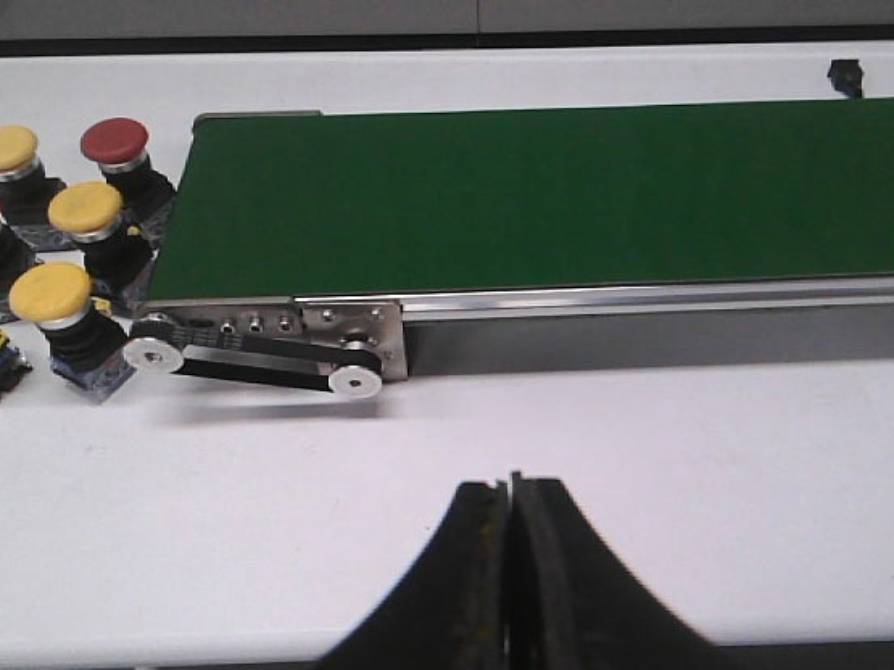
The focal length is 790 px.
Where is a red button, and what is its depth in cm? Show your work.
Pixel: (115, 140)
Edge pixels: (81, 140), (145, 140)
Size in the image = 145 − 81 = 64 px
True size ≈ 3.7 cm
Distance from the camera = focal length × true size / size in the image = 790 × 3.7 / 64 = 45.7 cm
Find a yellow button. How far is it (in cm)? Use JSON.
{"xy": [47, 293], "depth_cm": 39.6}
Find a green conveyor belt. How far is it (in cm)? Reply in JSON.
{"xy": [298, 205], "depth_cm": 44.1}
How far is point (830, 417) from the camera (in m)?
0.438
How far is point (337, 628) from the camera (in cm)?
36.8
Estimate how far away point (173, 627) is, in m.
0.368
